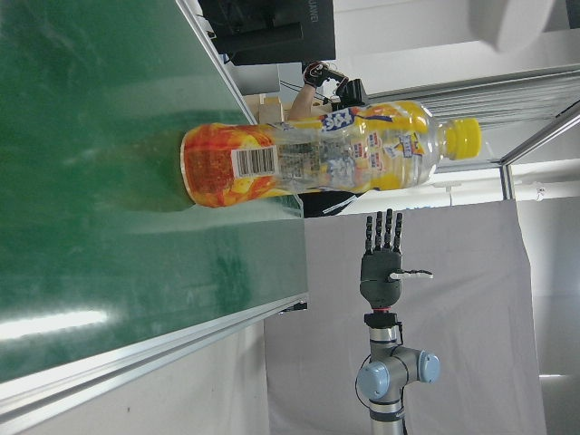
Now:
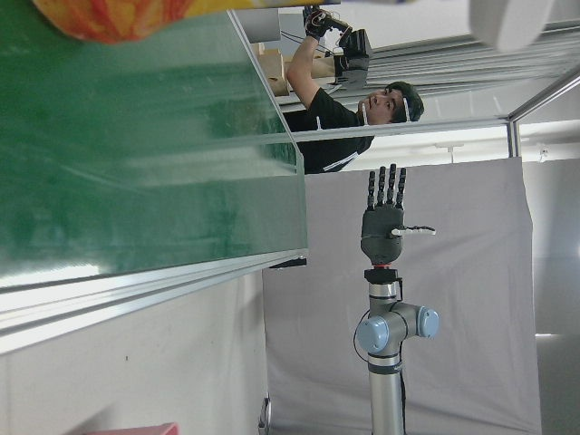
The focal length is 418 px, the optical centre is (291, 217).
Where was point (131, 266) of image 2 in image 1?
[141, 335]
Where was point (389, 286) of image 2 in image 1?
[389, 330]
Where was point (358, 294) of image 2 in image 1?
[359, 337]
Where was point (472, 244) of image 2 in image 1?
[471, 285]
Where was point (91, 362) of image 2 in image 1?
[94, 415]
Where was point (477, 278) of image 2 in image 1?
[477, 320]
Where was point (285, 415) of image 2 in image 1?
out of view
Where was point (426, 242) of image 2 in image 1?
[425, 285]
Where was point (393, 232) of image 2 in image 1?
[392, 276]
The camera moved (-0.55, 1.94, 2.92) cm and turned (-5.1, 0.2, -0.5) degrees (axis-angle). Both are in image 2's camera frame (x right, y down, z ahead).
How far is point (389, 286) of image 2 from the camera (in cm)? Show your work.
Match in image 1: (389, 330)
Lens distortion: small
Corrected for the turn = (389, 330) rotated by (5.1, -0.2, 0.5) degrees = (385, 292)
Shift in y = 292 - 286 = 6 px, too small to triangulate
Depth by eye: about 109.1 cm
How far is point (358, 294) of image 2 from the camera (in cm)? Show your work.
Match in image 1: (359, 337)
Lens distortion: small
Corrected for the turn = (359, 337) rotated by (5.1, -0.2, 0.5) degrees = (355, 298)
Shift in y = 298 - 294 = 4 px, too small to triangulate
Depth by eye: about 146.8 cm
